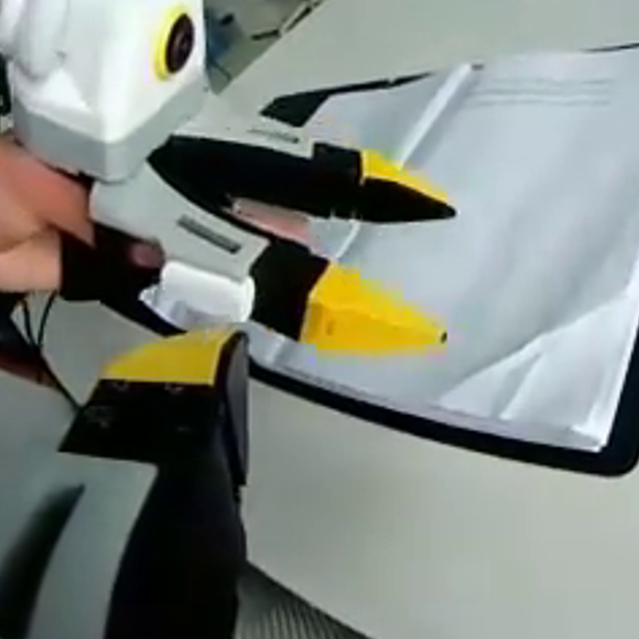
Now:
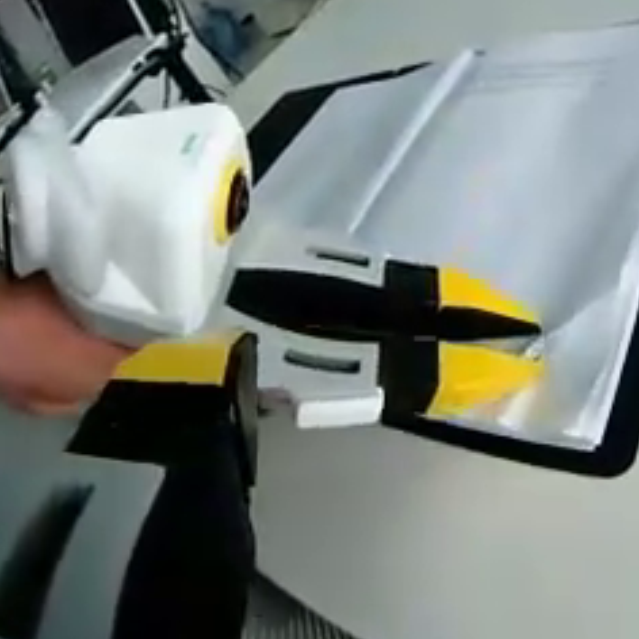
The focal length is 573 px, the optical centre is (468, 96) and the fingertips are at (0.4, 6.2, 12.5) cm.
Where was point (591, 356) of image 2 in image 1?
[595, 360]
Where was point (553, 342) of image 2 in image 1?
[555, 345]
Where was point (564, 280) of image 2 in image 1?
[566, 287]
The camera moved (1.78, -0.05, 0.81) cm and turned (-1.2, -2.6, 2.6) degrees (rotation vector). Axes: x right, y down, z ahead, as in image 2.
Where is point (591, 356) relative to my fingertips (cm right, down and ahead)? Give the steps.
Same point in image 1: (595, 360)
Lens distortion: significant, but it mostly cancels in the depth
Corrected for the turn = (595, 360) rotated by (1.2, 2.6, -2.6) degrees = (633, 342)
Shift in x = 633 − 591 = 42 px
Pixels from centre = 633 − 468 = 165 px
Depth = (focal length × move right − pixels from centre × move ahead) / shift = (573 × 1.78 − 165 × 0.81) / 42 = (1019.94 − 133.65) / 42 = 886.29 / 42 = 21.1 cm
Right of the camera ≈ 5.0 cm
Down from the camera ≈ 10.5 cm
From the fingertips = (right, down, depth) − fingertips = (5.0, 10.5, 21.1) − (0.4, 6.2, 12.5) = (4.6, 4.3, 8.6) cm
Between the fingers? no
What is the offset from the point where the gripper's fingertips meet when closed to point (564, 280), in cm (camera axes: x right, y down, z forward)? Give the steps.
Same point in image 1: (566, 287)
Lens distortion: small
Corrected for the turn = (566, 287) rotated by (1.2, 2.6, -2.6) degrees = (601, 270)
Shift in x = 601 − 564 = 37 px
Pixels from centre = 601 − 468 = 133 px
Depth = (focal length × move right − pixels from centre × move ahead) / shift = (573 × 1.78 − 133 × 0.81) / 37 = (1019.94 − 107.73) / 37 = 912.21 / 37 = 24.7 cm
Right of the camera ≈ 4.3 cm
Down from the camera ≈ 8.3 cm
From the fingertips = (right, down, depth) − fingertips = (4.3, 8.3, 24.7) − (0.4, 6.2, 12.5) = (3.9, 2.1, 12.2) cm
Between the fingers? no
